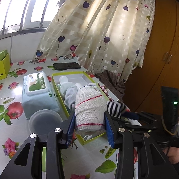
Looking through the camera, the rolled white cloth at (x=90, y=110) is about 10 centimeters away.
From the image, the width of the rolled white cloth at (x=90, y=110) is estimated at 4 centimeters.
